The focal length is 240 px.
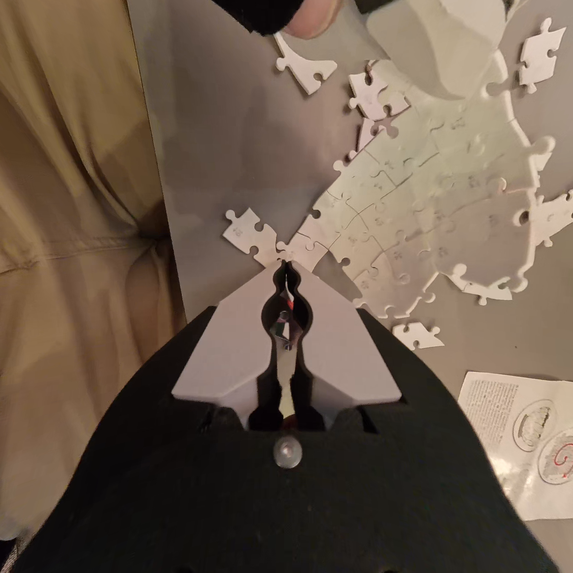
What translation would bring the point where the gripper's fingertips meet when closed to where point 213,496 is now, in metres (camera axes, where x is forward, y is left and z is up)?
(-0.109, 0.014, -0.053)

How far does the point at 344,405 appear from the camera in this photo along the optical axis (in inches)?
2.54

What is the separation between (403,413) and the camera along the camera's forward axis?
0.199ft

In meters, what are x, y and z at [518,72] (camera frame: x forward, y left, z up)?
(0.161, -0.155, 0.143)

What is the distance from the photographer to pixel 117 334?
153mm

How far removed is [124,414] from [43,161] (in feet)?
0.497

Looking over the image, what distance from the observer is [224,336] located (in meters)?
0.082

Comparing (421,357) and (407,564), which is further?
(421,357)

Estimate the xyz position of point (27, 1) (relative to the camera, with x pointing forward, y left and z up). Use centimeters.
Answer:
(11.6, 12.5, 13.8)

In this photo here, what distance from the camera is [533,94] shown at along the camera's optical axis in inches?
6.52

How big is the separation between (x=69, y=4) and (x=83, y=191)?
89 mm

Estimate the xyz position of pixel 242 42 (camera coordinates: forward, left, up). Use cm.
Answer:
(13.2, 2.4, 13.3)

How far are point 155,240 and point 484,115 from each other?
215 millimetres

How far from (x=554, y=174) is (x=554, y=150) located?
1.6 centimetres

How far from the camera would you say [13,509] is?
0.151m

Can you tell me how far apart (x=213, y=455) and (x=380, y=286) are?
0.412ft

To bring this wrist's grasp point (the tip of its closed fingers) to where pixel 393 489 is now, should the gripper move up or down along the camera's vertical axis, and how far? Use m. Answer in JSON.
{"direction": "down", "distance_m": 0.053}

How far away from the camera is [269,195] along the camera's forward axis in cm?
14.8

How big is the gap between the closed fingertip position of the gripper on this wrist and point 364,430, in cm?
10.8

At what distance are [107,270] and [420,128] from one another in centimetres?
19.0

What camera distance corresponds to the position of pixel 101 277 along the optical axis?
14.7cm

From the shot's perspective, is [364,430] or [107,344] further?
[107,344]

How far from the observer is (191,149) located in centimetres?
13.6

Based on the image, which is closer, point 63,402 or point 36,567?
point 36,567

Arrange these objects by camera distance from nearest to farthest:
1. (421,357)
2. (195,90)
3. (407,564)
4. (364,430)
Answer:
(407,564), (364,430), (195,90), (421,357)

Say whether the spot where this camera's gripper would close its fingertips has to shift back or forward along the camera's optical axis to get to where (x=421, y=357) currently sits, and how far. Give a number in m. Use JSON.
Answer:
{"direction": "forward", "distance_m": 0.035}

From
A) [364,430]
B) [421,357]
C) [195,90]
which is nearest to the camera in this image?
[364,430]
